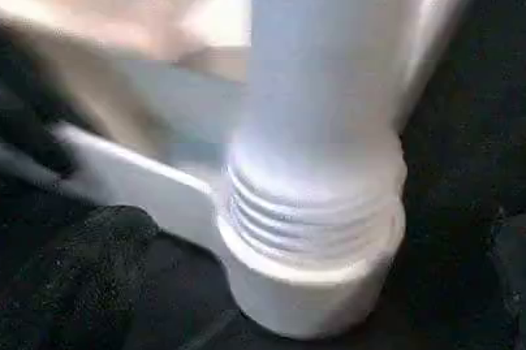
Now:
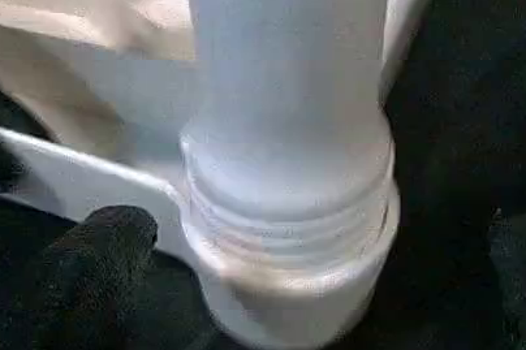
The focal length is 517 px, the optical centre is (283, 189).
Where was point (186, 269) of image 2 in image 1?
[215, 257]
